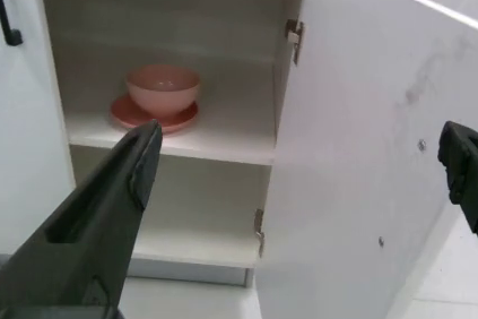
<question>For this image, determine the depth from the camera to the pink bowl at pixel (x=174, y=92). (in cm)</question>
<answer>67.1</answer>
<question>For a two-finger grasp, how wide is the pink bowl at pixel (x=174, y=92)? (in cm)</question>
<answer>12.4</answer>
